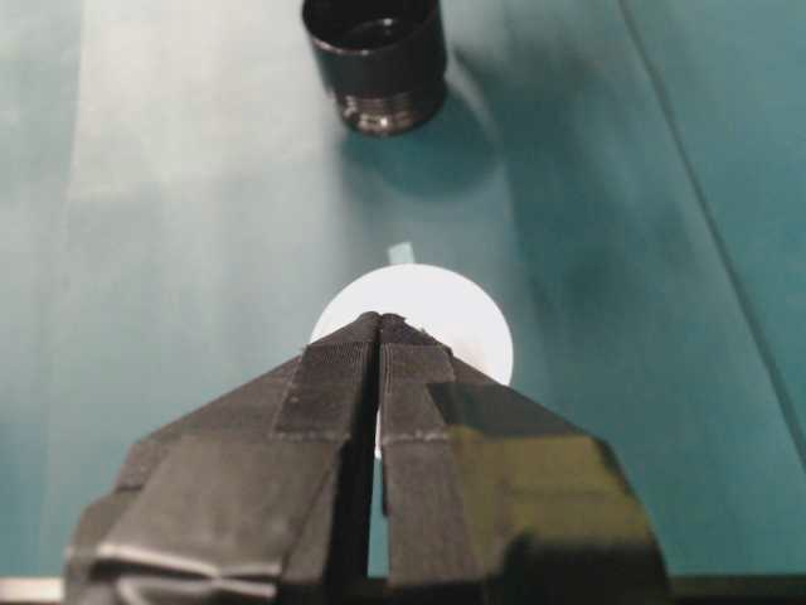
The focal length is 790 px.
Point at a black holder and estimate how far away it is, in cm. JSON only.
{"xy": [375, 57], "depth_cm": 38.5}
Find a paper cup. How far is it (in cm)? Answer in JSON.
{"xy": [472, 334], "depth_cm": 31.4}
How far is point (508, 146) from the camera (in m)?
0.428
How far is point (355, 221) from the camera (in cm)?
41.9
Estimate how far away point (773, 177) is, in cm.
39.6
